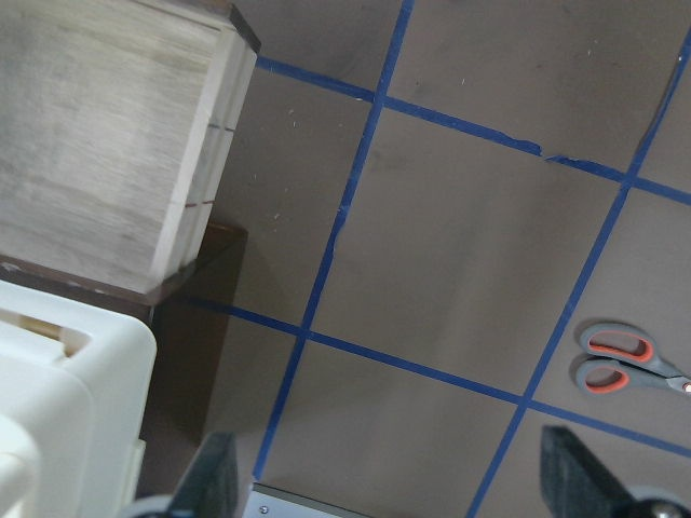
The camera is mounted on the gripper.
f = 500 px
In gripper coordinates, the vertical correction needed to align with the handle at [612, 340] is 0.055 metres down.
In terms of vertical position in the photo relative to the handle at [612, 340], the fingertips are further down.
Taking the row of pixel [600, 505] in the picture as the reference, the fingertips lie above it.
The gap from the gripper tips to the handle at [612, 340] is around 0.416 metres.
